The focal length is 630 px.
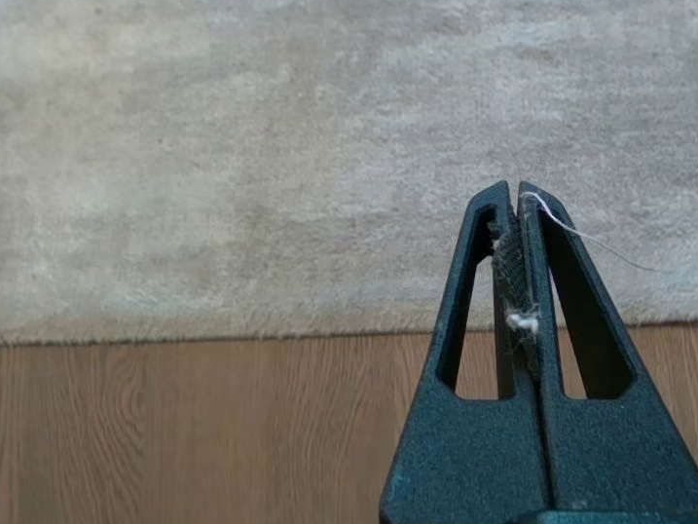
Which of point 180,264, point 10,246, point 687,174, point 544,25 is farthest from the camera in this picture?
point 10,246

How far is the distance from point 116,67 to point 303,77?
21.5 centimetres

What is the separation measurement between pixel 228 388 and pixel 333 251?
0.174 meters

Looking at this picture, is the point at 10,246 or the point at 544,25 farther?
the point at 10,246

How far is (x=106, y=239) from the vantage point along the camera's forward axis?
0.716 meters

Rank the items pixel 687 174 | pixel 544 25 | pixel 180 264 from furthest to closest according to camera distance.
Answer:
1. pixel 180 264
2. pixel 544 25
3. pixel 687 174

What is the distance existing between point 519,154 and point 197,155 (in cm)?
34.4

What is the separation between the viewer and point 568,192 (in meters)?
0.574

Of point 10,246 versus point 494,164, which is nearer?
point 494,164

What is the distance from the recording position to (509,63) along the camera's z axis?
634mm

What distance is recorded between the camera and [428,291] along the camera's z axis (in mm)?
620

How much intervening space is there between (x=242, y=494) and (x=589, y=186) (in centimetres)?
46.2

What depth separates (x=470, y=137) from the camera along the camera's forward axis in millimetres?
634

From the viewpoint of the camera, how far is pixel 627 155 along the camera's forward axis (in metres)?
0.593

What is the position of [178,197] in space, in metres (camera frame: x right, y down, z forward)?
(-0.176, -0.069, 0.702)

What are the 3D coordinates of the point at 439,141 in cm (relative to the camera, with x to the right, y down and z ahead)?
(9.5, -12.5, 64.2)

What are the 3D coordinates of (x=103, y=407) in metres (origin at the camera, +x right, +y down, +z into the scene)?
(-0.246, 0.149, 0.698)

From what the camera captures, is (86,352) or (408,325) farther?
(86,352)

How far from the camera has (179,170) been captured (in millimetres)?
706

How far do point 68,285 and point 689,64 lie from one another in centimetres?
69.3

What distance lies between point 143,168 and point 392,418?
1.240 feet

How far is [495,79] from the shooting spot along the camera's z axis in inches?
25.02

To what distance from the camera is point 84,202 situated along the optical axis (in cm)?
72.8
